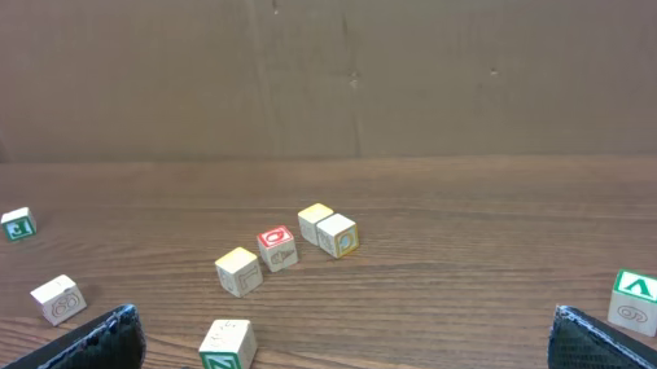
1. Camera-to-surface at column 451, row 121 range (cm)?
59.4 centimetres.
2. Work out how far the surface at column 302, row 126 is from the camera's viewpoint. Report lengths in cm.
66.7 centimetres.
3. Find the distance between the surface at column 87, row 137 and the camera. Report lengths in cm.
82.2 centimetres.
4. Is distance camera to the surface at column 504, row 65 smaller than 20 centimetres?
No.
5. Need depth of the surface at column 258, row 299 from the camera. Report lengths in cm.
39.3 centimetres.
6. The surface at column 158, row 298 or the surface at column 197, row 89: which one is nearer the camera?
The surface at column 158, row 298.
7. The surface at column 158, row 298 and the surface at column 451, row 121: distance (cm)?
43.5 centimetres.
